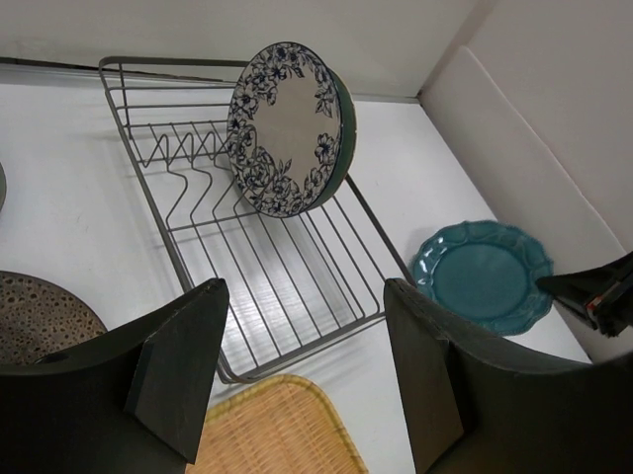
Which way do you shift the gripper sideways to narrow the gap between it and the dish rack at pixel (257, 267)?

left

Should the robot shift its gripper right or left to close the space between the gripper and the white plate at pixel (285, 127)?

left

With respect to the picture, does the white plate at pixel (285, 127) head down or up to reach the dish rack at pixel (257, 267)?

down

After a forward step of 330 millimetres, would the gripper's fingertips sit short of the dish rack at pixel (257, 267)? Write 1 for yes and 0 for no.

0

